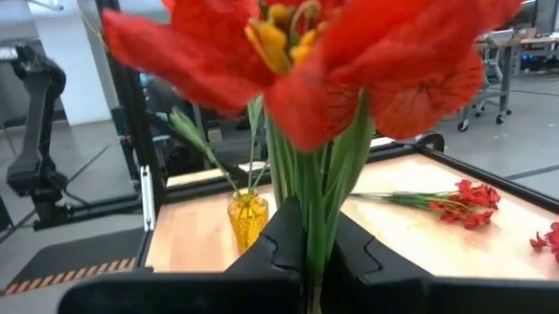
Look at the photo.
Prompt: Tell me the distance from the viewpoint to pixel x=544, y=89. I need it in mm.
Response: ~4816 millimeters.

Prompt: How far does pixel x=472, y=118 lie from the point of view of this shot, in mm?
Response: ~3966 millimeters.

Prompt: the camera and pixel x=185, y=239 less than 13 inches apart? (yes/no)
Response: No.

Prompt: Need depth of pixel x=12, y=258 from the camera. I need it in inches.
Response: ~88.2 inches.

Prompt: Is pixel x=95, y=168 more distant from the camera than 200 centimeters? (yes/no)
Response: Yes.

